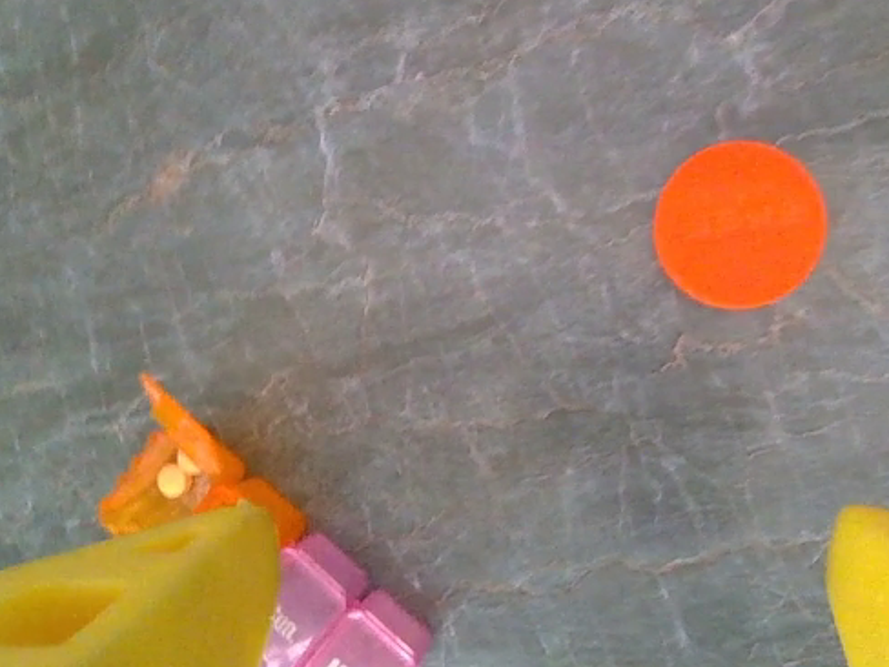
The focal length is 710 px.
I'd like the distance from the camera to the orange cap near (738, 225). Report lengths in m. 0.218
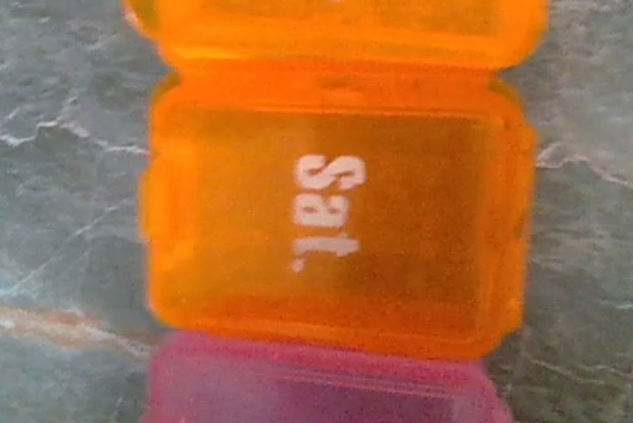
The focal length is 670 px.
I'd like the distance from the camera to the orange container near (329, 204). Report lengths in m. 0.065
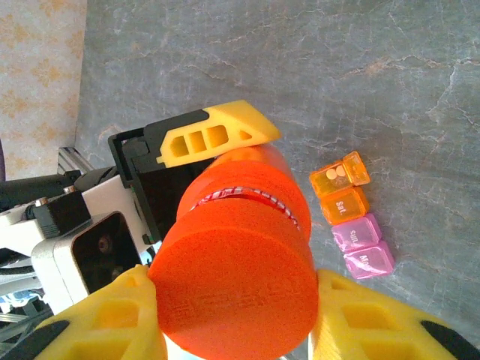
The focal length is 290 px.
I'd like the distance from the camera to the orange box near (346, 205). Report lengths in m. 0.282
